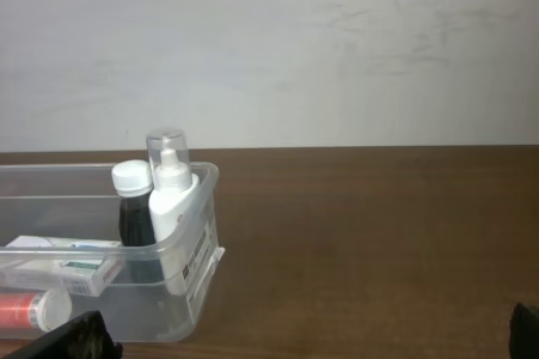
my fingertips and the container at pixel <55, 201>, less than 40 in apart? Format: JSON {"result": true}
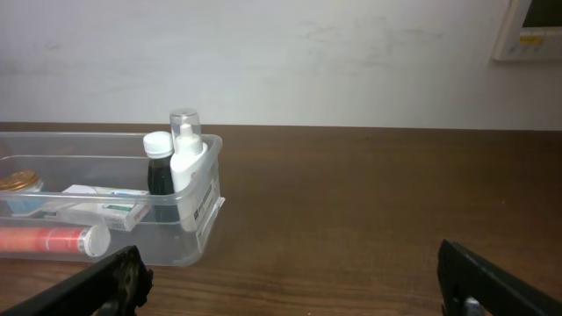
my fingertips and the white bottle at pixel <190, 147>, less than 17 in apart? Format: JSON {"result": true}
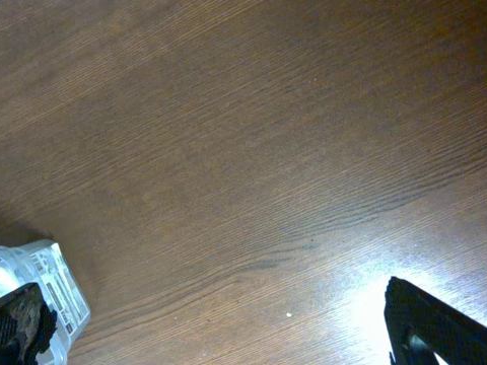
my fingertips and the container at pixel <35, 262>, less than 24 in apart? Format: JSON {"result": true}
